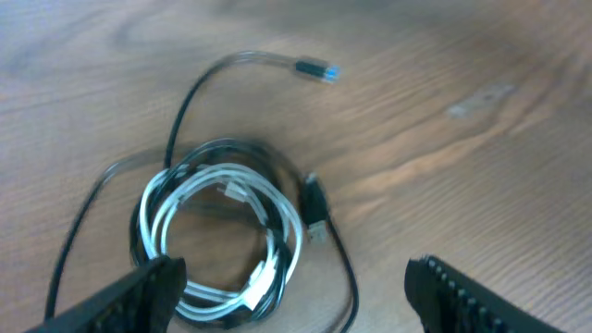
Prompt: From the camera, how far is the point at (452, 78) (inches)? Answer in a sentence.
Response: The depth is 11.8 inches.

Prompt: Checking: how far is the point at (513, 158) from my camera right now (inches)? Tell me briefly.
Response: Maybe 10.7 inches.

Prompt: Taking depth into account, what's the distance between the point at (402, 177) and the point at (452, 78) (inches)? Answer in a sentence.
Response: They're about 5.0 inches apart.

